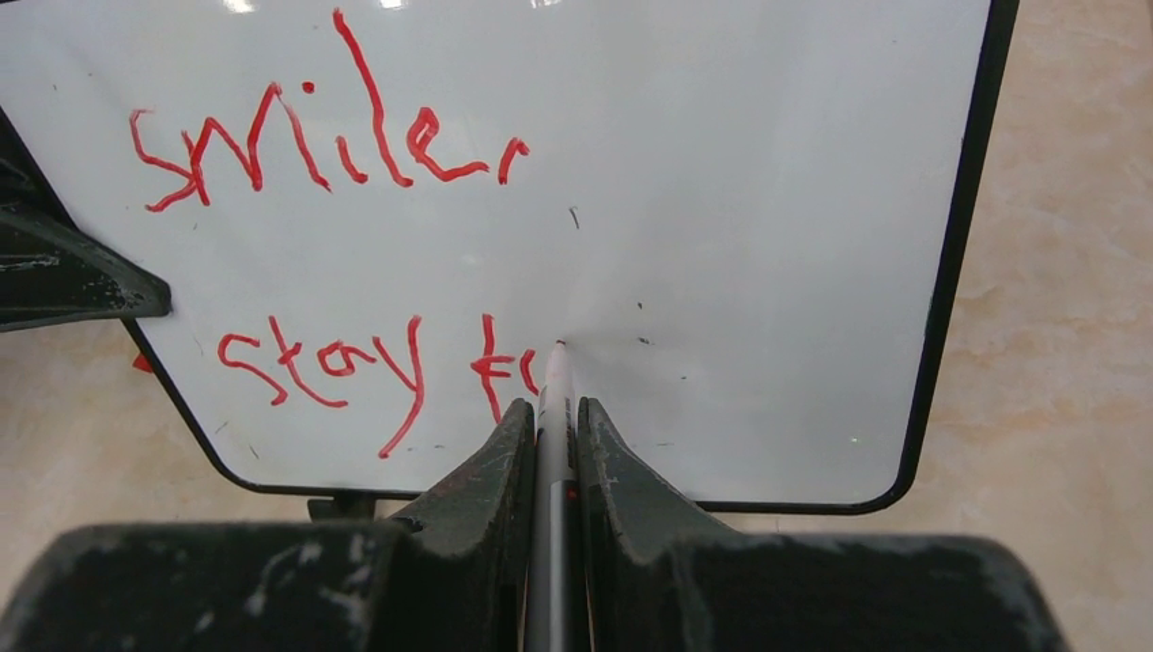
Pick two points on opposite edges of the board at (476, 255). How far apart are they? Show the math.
Real span ≈ 28.3 cm
Opposite edges: (125, 255), (959, 255)
Span in pixels = 959 − 125 = 834 px
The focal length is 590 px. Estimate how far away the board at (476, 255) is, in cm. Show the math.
Distance = focal length × real span / span in pixels = 590 × 28.3 / 834 = 20.0 cm
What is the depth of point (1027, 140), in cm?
29.7
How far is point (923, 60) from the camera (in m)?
0.143
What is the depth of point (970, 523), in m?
0.237
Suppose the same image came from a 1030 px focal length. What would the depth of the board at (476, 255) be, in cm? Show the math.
Distance = focal length × real span / span in pixels = 1030 × 28.3 / 834 = 35.0 cm
